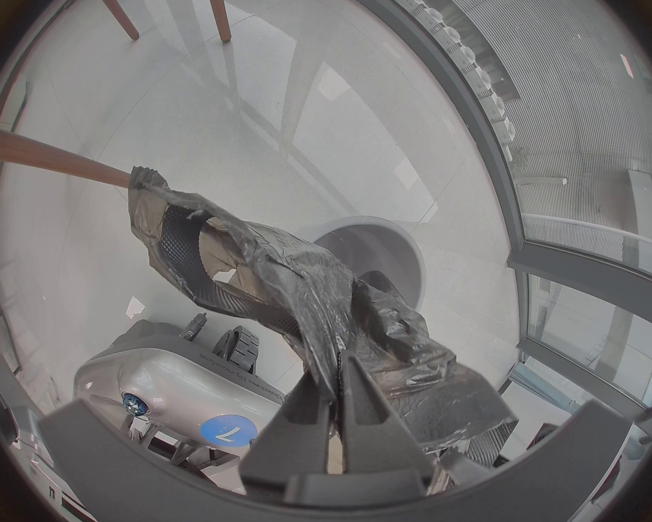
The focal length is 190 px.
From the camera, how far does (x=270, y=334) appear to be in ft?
1.519

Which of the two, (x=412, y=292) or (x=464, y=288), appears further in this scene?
(x=464, y=288)

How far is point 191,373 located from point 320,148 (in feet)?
1.595

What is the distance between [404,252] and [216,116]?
1.556ft

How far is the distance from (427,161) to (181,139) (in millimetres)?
654

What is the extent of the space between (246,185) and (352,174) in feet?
0.819

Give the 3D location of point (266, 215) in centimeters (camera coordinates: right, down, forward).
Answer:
(-13.4, -10.1, 39.9)

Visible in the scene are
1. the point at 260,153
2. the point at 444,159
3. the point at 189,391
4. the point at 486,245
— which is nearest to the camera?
the point at 189,391

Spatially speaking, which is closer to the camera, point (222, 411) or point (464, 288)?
point (222, 411)

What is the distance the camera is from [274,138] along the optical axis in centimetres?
35.8

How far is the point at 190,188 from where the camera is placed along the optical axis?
0.333m

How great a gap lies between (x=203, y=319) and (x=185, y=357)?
149mm

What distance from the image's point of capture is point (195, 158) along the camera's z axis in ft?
1.047

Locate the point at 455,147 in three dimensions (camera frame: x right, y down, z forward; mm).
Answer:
(449, -394, 491)

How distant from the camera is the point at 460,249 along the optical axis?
1.987 feet

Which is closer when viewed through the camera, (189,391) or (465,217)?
(189,391)

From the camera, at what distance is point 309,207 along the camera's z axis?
422mm

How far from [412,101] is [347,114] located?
23.7 centimetres

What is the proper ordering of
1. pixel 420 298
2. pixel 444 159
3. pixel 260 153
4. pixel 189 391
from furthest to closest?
pixel 444 159, pixel 260 153, pixel 420 298, pixel 189 391

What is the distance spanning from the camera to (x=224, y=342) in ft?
1.193

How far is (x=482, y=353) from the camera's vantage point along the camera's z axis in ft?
3.189

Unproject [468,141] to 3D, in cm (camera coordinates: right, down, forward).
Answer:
(52.7, -44.3, 50.1)

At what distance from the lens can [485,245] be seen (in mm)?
653
